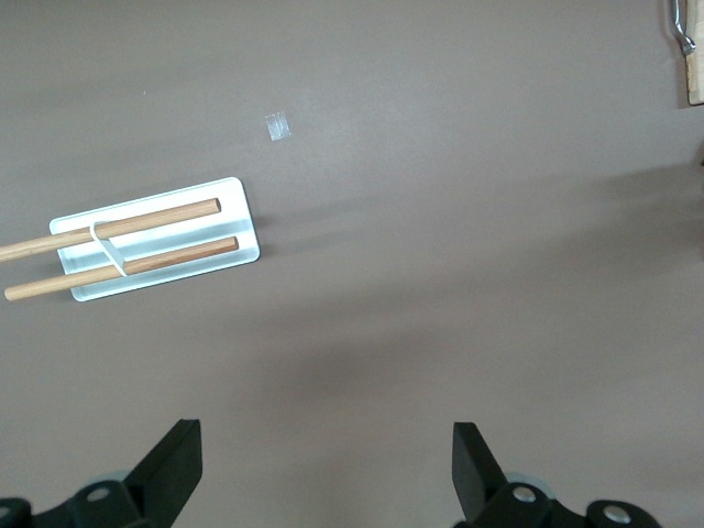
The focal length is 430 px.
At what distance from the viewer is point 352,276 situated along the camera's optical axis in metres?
0.547

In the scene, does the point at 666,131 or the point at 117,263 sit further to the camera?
the point at 666,131

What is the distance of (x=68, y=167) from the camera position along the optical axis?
1.688ft

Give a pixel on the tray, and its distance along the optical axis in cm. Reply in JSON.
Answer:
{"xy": [249, 221], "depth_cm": 52.7}

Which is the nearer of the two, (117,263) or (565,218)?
(117,263)

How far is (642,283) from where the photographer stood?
1.847 feet

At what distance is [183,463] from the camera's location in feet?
0.442

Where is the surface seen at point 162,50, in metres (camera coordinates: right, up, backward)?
(-0.228, 0.258, -0.498)

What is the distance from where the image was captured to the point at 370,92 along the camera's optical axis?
0.514 meters

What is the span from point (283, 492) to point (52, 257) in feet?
1.416

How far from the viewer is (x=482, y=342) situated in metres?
0.567

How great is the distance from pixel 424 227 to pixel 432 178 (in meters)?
0.061

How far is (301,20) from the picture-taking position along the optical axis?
499mm

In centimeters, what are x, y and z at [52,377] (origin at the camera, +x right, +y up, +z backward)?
(-39.6, -14.2, -55.1)

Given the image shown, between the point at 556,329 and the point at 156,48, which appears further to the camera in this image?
the point at 556,329

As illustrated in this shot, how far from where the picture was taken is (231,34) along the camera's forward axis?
1.635 ft

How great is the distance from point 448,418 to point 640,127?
0.452 meters

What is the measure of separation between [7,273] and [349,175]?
0.445m
